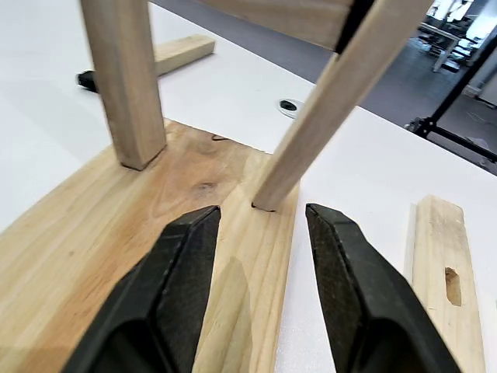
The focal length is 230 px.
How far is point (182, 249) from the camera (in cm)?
6.6
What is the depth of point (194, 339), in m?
0.077
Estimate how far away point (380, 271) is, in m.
0.059
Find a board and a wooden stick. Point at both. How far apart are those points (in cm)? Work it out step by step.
Board: pixel (66, 252), depth ≈ 11.4 cm
Wooden stick: pixel (118, 23), depth ≈ 11.0 cm
Difference across the image ≈ 11.1 cm
Depth difference = 11.4 - 11.0 = 0.4 cm
Total distance = √(difference across the image² + depth difference²) = √(11.1² + 0.4²) = 11.1 cm
